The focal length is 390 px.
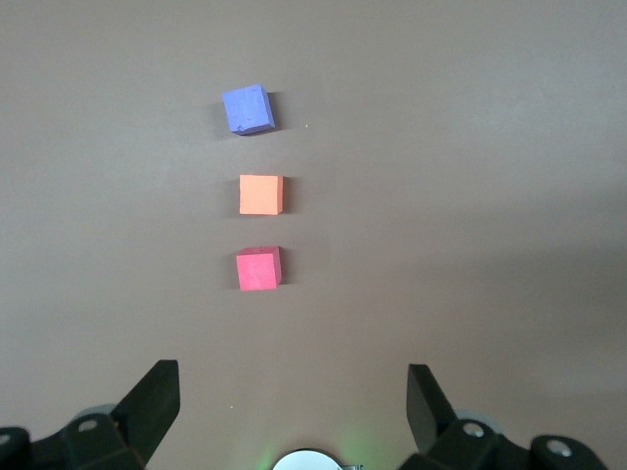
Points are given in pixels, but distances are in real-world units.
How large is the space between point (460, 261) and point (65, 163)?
2.296 ft

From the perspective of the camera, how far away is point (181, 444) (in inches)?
29.50

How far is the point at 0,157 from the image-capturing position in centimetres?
67.3

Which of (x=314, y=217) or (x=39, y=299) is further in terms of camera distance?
(x=39, y=299)

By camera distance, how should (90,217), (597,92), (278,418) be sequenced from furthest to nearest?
(278,418) → (90,217) → (597,92)

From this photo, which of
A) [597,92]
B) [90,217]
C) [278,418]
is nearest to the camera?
[597,92]

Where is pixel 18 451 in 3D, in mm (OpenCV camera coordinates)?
(-72, 53, 95)

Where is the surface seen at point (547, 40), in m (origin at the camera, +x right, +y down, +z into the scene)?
(0.363, -0.302, 0.595)

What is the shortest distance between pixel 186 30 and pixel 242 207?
301 mm

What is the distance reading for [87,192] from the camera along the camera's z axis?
675mm

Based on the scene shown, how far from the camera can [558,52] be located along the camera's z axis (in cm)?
59.6

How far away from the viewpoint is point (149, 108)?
2.119 feet

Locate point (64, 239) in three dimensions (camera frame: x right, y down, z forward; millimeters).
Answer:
(-445, 8, 692)

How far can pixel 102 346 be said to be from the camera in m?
0.723

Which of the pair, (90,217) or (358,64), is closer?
(358,64)

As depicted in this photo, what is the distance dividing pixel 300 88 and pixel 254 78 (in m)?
0.076

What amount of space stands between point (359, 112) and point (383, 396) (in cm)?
50.6

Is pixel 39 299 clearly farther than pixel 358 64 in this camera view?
Yes

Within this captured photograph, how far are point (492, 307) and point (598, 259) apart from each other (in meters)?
0.192

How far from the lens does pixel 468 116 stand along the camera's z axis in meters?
0.619

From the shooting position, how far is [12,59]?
2.117 ft

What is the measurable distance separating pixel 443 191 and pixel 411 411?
548mm

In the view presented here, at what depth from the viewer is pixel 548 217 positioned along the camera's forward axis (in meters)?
0.638
